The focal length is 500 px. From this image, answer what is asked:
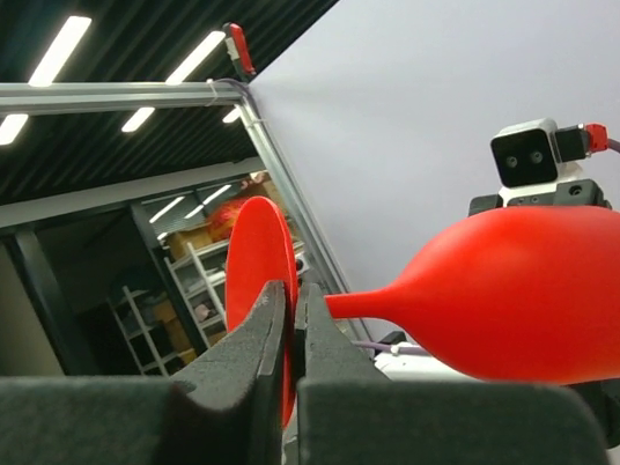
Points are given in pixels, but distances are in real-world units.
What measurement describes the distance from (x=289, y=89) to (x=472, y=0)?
0.350 meters

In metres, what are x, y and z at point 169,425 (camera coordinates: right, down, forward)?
(-0.010, 0.014, 0.037)

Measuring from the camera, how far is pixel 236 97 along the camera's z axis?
0.932 metres

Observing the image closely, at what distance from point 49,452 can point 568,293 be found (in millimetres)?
161

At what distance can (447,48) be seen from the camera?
72.5 cm

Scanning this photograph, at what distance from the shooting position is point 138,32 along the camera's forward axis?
2657mm

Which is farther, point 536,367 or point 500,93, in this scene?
point 500,93

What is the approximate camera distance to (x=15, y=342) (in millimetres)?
4172

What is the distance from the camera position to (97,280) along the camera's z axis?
4749 millimetres

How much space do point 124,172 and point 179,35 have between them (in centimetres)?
197.6

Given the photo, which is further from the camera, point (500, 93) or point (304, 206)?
point (304, 206)

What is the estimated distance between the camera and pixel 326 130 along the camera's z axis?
0.881 m

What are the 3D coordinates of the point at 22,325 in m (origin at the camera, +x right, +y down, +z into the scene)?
(-2.379, 0.770, 4.128)

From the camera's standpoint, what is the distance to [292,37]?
142.71 inches

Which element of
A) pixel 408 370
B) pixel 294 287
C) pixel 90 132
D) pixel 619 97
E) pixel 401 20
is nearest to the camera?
pixel 294 287

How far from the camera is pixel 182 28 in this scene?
111.20 inches

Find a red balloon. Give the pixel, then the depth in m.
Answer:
(538, 294), 0.159 m

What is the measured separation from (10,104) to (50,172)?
12.052ft
